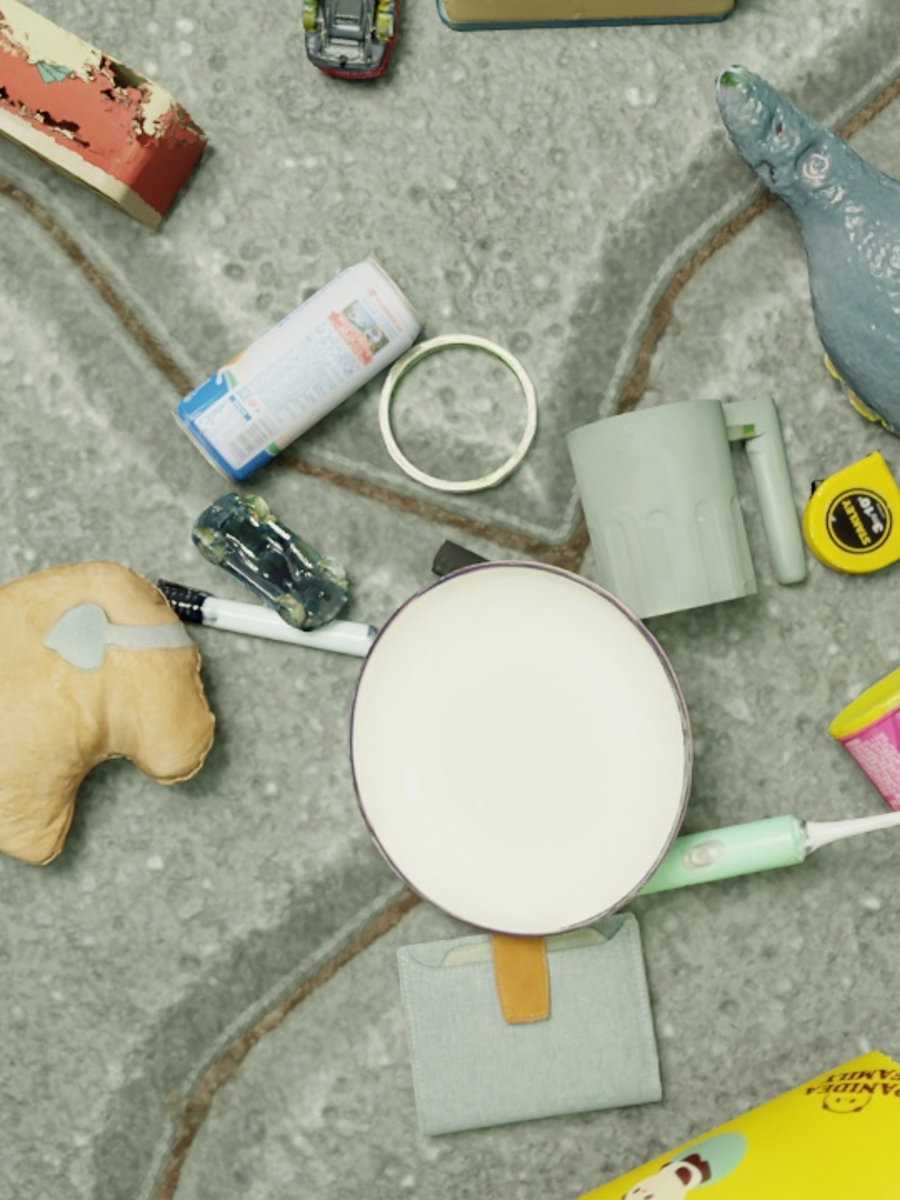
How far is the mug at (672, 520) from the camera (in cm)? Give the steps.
Opposite edges: (584, 522), (791, 476)
Real size ~ 11.1 cm
Size in the image = sqrt((791 - 584)**2 + (522 - 476)**2) = 212 px
Focal length ~ 1530 px
Distance from the camera = focal length * real size / size in the image = 1530 * 11.1 / 212 = 80.1 cm
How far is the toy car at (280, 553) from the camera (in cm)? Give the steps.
Opposite edges: (207, 506), (338, 618)
Real size ~ 9.1 cm
Size in the image = sqrt((338 - 207)**2 + (618 - 506)**2) = 172 px
Distance from the camera = focal length * real size / size in the image = 1530 * 9.1 / 172 = 80.9 cm
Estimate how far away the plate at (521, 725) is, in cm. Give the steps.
Opposite edges: (519, 561), (519, 936)
Real size ~ 19.3 cm
Size in the image = 936 - 561 = 375 px
Distance from the camera = focal length * real size / size in the image = 1530 * 19.3 / 375 = 78.7 cm
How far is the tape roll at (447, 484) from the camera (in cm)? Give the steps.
Opposite edges: (377, 413), (538, 413)
Real size ~ 8.8 cm
Size in the image = 538 - 377 = 161 px
Distance from the camera = focal length * real size / size in the image = 1530 * 8.8 / 161 = 83.6 cm
